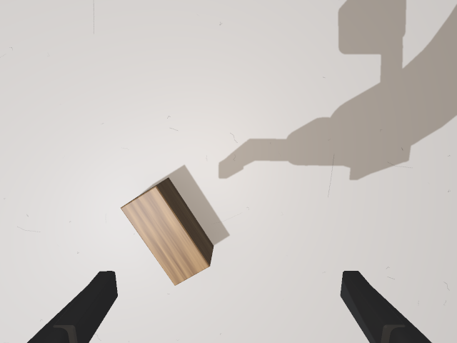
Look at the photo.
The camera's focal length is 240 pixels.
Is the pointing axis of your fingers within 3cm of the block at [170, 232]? No.
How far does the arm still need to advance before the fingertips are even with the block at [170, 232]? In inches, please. Roughly 2.9in.
